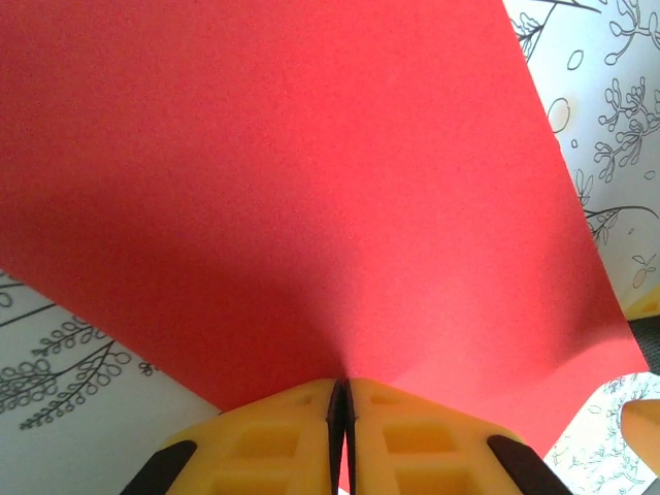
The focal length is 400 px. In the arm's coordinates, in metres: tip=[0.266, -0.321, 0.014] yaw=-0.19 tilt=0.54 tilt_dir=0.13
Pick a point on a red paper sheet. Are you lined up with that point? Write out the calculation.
Red paper sheet: pixel (283, 193)
Spot straight below the gripper: (341, 395)
Gap right in the image ≈ -0.012 m
Gap up in the image ≈ 0.049 m
Image right, in the arm's axes = (cos(yaw), sin(yaw)) = (cos(-0.19), sin(-0.19)) = (0.982, -0.189)
Image up, in the arm's axes = (-sin(yaw), cos(yaw)) = (0.189, 0.982)
Move = gap right · image right + gap up · image up = -0.012 · (0.982, -0.189) + 0.049 · (0.189, 0.982) = (-0.003, 0.050) m
New position = tip + move = (0.266, -0.321) + (-0.003, 0.050) = (0.263, -0.271) m
Length of the move = √((-0.003)² + 0.050²) = 0.050 m
Lined up (within 0.02 m)? 0.050 ≥ 0.02, so no
